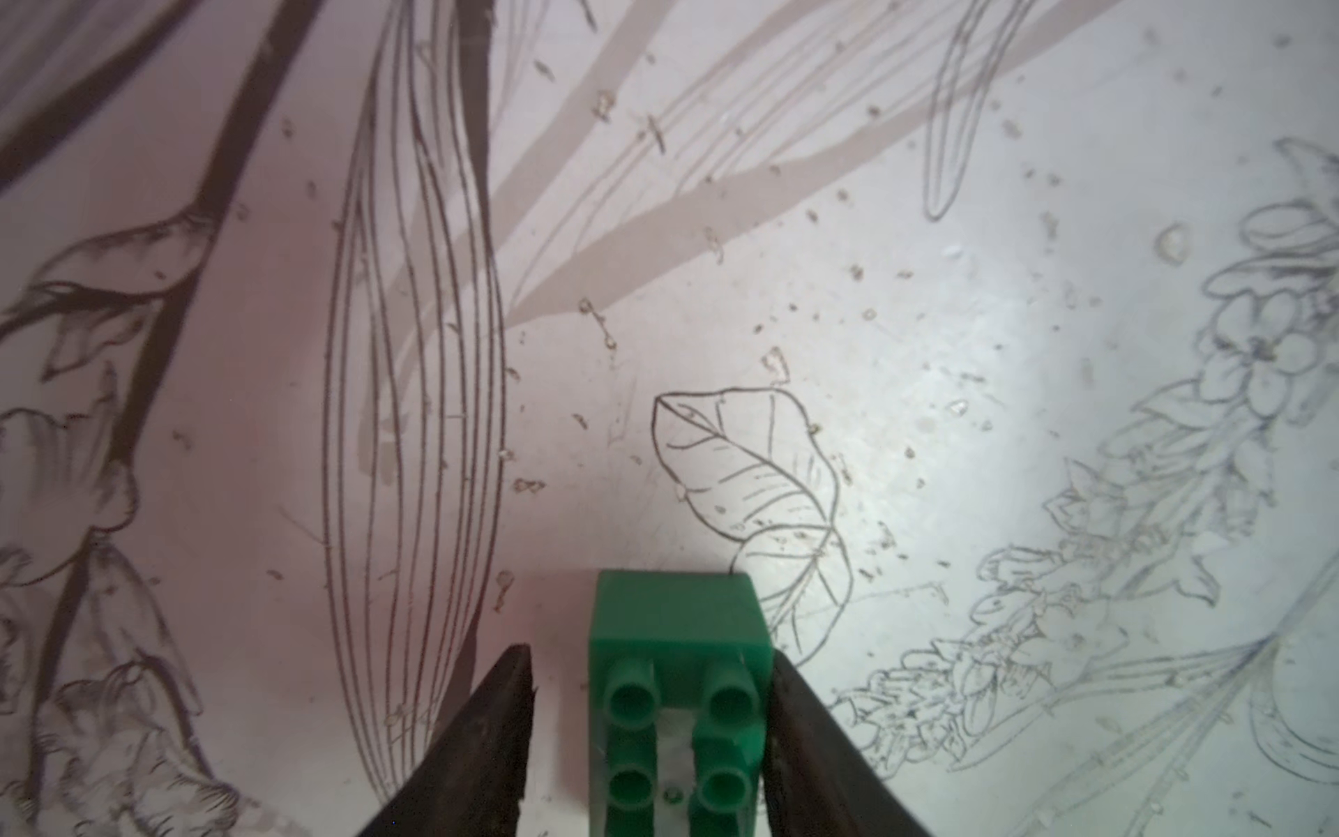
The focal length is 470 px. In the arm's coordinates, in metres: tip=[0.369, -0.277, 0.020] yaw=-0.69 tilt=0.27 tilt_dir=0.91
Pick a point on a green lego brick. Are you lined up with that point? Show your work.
Green lego brick: at (681, 643)
Going straight down, the gripper lands at: (649, 675)
Gap right in the picture ~ 0.006 m
Gap up in the picture ~ 0.016 m
Picture right, in the arm's axes = (cos(yaw), sin(yaw)) = (cos(-0.69), sin(-0.69)) = (0.771, -0.637)
Picture up, in the arm's axes = (-sin(yaw), cos(yaw)) = (0.637, 0.771)
Move = gap right * picture right + gap up * picture up = 0.006 * (0.771, -0.637) + 0.016 * (0.637, 0.771) = (0.015, 0.009) m
New position = tip + move = (0.369, -0.277) + (0.015, 0.009) = (0.384, -0.268) m
Distance to move = sqrt(0.015**2 + 0.009**2) = 0.017 m
Lined up (within 0.02 m)? 0.017 < 0.02, so yes
